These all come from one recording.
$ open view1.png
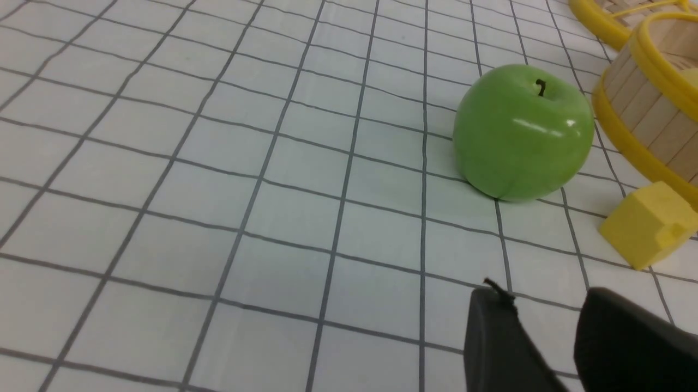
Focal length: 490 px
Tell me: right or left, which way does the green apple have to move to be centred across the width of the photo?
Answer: left
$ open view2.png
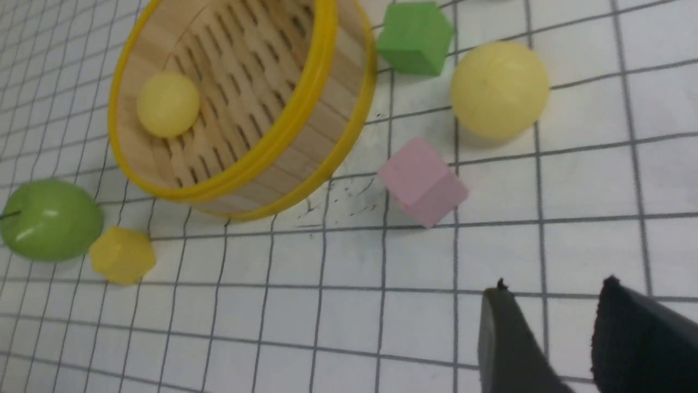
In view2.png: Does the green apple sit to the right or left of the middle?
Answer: left
